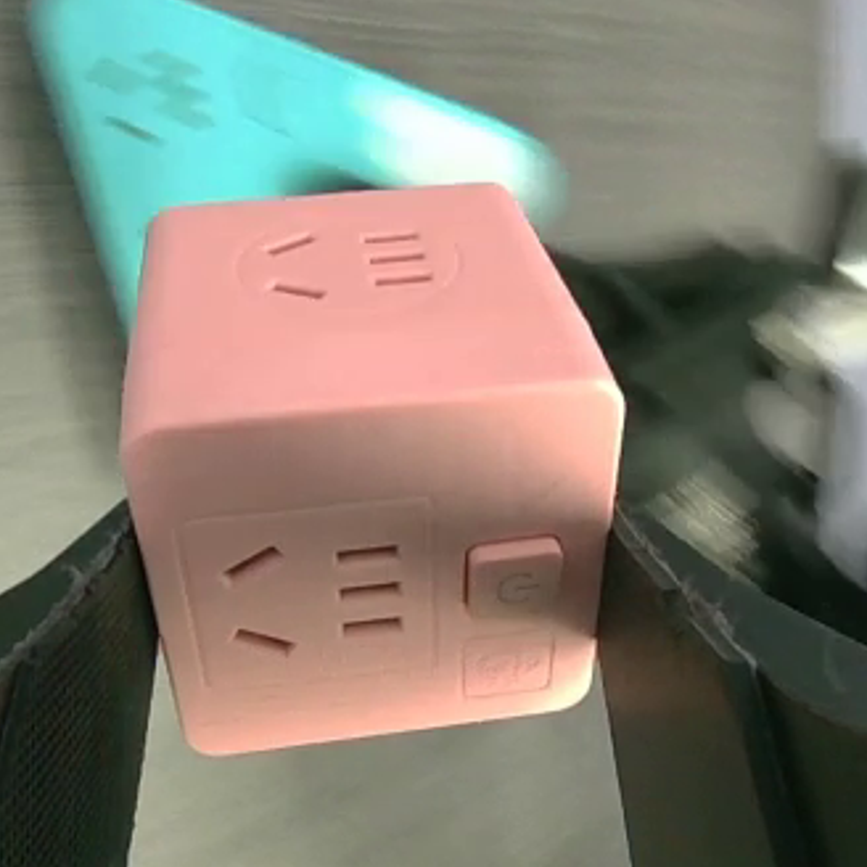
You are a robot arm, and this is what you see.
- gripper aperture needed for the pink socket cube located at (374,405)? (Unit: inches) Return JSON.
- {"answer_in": 2.3}
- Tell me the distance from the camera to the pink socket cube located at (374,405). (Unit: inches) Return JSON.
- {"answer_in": 4.6}
